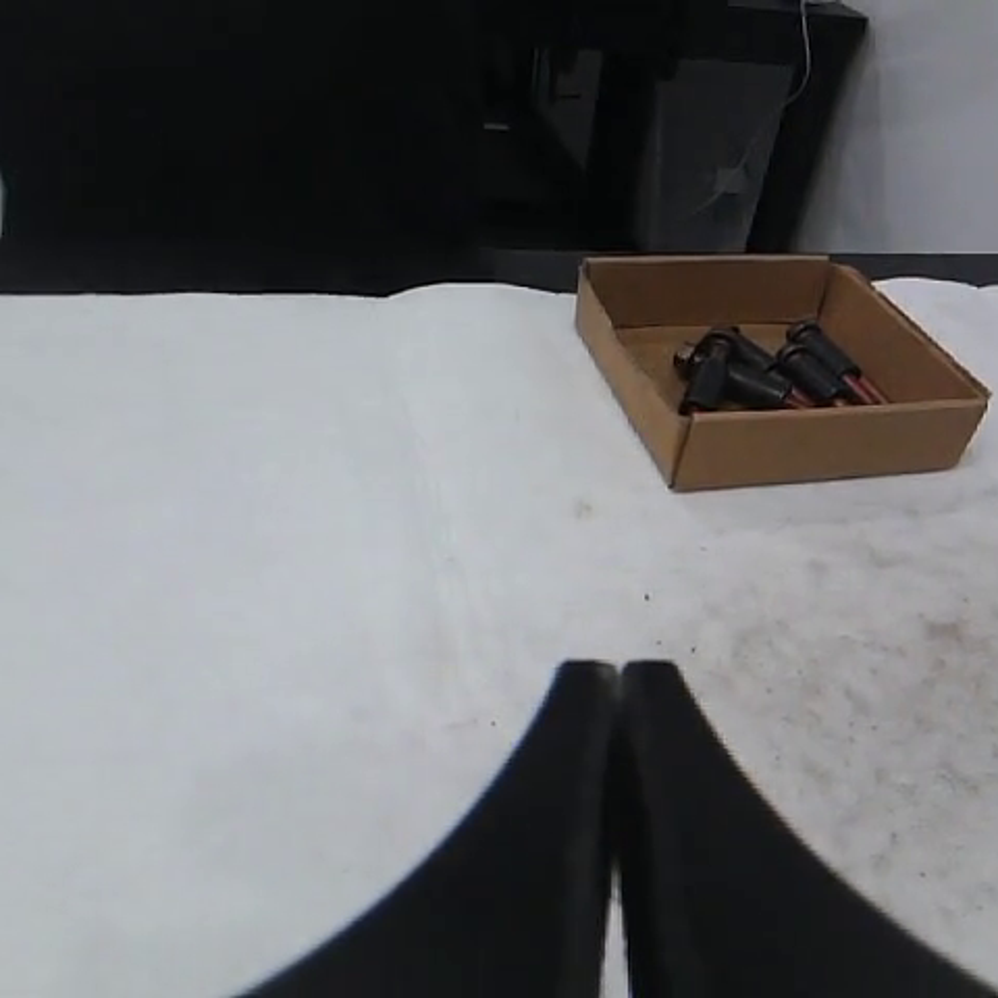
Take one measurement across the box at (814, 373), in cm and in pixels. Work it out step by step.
Actual span ~ 17.5 cm
Edges: (603, 373), (967, 373)
Span in pixels = 967 - 603 = 364 px
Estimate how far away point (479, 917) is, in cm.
6.9
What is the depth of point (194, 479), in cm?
40.2
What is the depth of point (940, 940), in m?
0.289
